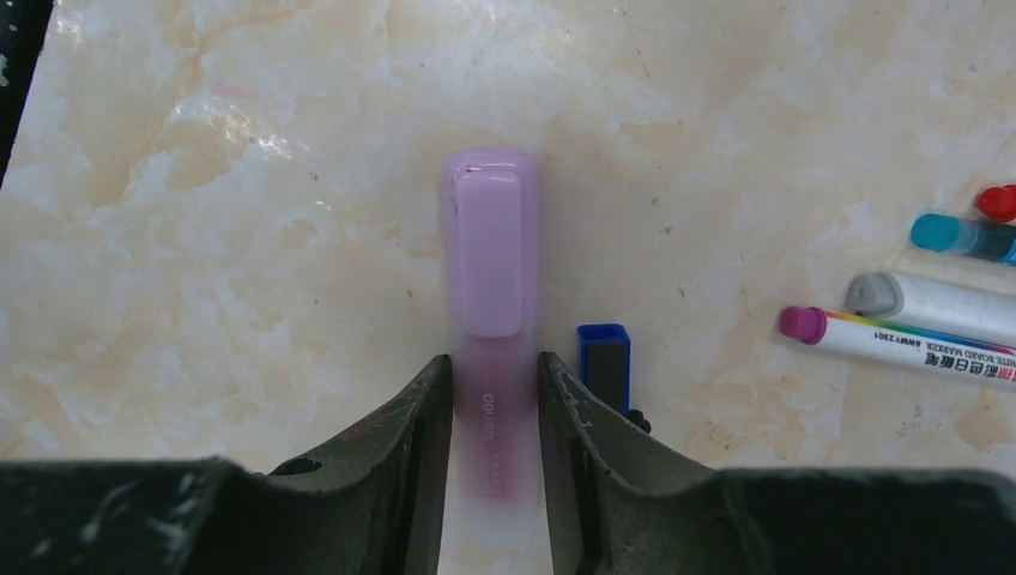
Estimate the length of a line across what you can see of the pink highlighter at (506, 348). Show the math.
Real span ≈ 2.2 cm
Edge pixels: (453, 348), (537, 348)
Span in the image = 537 - 453 = 84 px
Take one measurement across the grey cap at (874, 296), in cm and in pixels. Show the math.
Real span ≈ 1.2 cm
Edge pixels: (874, 273), (874, 316)
Span in the image = 316 - 273 = 43 px
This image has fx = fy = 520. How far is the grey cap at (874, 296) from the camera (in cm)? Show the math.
Depth = focal length · real span / span in the image = 520 · 1.2 / 43 = 14.5 cm
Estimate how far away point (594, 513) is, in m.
0.060
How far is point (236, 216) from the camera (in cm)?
13.7
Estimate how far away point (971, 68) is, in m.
0.125
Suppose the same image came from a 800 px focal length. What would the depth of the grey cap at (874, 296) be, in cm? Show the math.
Depth = focal length · real span / span in the image = 800 · 1.2 / 43 = 22.3 cm
